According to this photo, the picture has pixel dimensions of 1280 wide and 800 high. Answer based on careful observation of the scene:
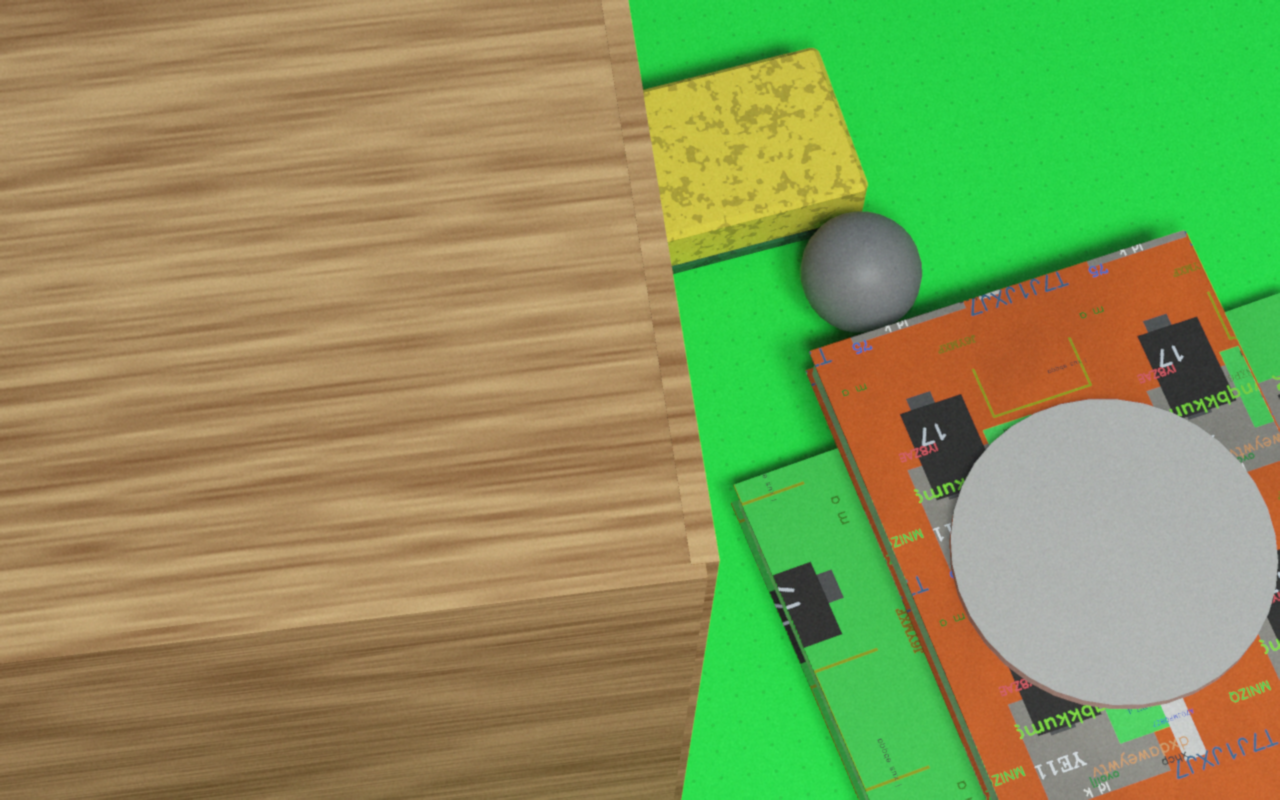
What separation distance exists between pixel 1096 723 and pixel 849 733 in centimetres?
7.6

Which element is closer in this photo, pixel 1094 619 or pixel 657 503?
pixel 657 503

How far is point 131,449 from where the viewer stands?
2.747 ft

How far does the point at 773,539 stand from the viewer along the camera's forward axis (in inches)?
45.05

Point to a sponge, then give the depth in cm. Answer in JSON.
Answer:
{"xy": [751, 158], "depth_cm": 118.4}

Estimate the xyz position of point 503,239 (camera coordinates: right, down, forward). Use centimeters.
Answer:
(-3.3, -3.8, 86.3)

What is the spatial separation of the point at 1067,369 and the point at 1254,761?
14.0 cm

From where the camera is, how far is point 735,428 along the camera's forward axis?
1.177m

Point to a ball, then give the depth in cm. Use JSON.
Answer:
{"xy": [861, 272], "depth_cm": 115.9}

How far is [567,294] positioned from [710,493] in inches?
12.49

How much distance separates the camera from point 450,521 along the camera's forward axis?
833mm

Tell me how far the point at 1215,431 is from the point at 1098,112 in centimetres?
13.8

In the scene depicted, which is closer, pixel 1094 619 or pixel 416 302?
pixel 416 302

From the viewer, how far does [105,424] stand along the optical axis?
2.754 ft

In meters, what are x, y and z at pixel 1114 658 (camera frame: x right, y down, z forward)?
(0.146, 0.080, 1.111)

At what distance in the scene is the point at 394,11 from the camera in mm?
886

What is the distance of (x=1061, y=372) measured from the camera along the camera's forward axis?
1154 millimetres

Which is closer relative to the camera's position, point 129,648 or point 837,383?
point 129,648

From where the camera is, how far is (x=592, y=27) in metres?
0.887
